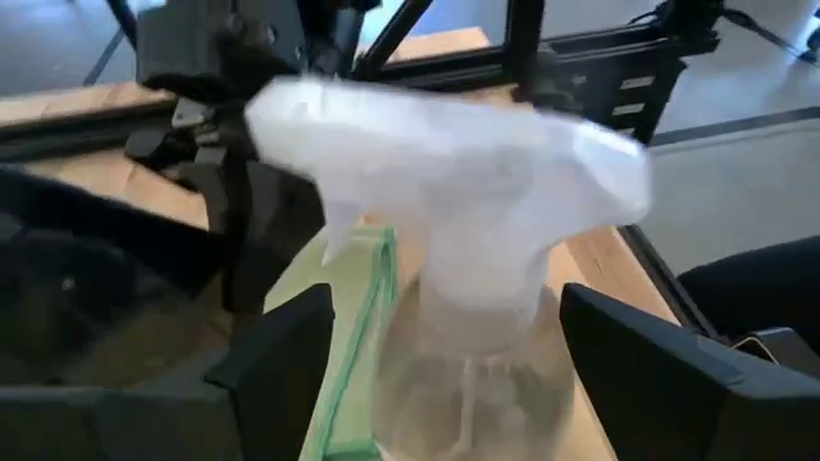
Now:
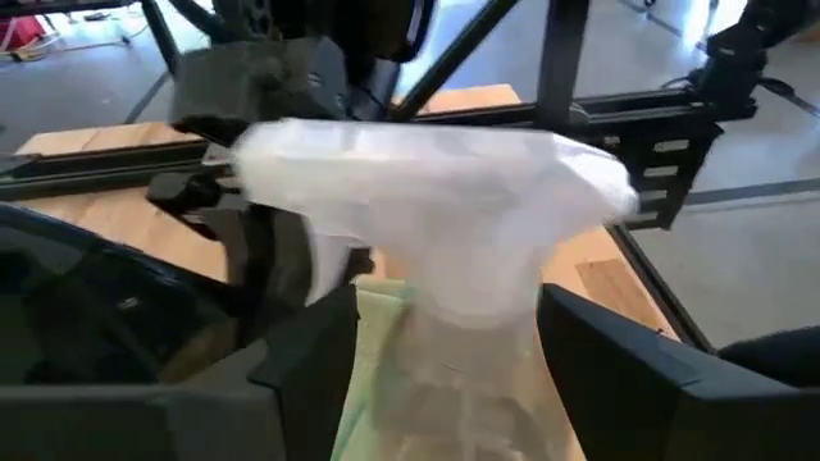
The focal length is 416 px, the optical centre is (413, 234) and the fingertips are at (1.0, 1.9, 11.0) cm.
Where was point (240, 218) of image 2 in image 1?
[218, 171]
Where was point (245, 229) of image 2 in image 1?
[223, 182]
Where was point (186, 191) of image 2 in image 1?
[162, 147]
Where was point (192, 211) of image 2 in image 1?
[172, 166]
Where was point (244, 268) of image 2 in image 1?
[224, 218]
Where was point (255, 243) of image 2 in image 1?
[233, 195]
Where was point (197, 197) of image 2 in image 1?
[173, 153]
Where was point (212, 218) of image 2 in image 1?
[191, 172]
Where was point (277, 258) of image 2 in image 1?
[254, 207]
